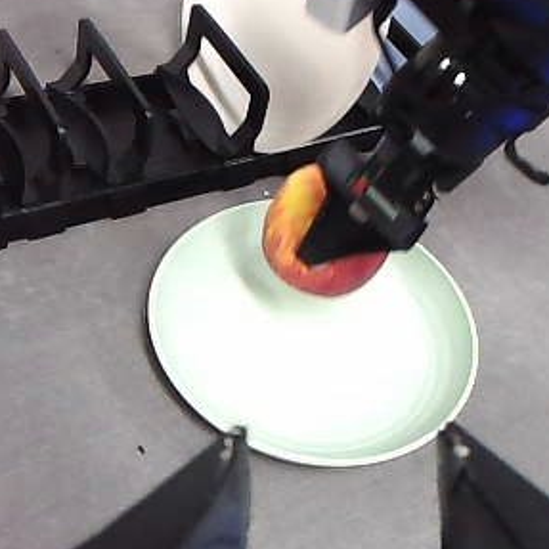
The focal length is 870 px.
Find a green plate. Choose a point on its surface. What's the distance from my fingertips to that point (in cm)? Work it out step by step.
Where the fingertips would meet: at (344, 453), depth ~ 13.3 cm
Green plate: at (219, 345), depth ~ 51.6 cm
Ahead = object depth - fingertip depth = 51.6 - 13.3 = 38.3 cm
Right of the fingertips ~ -7.5 cm
Down from the fingertips ~ 1.3 cm
Distance = sqrt(ahead**2 + right**2 + down**2) = sqrt(38.3**2 + (-7.5)**2 + 1.3**2) = 39.0 cm
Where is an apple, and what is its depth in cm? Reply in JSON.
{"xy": [293, 222], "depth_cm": 47.7}
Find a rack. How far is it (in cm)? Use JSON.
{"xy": [46, 163], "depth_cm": 55.2}
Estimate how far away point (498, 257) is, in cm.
62.4
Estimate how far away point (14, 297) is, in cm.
51.2
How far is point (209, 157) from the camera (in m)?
0.609
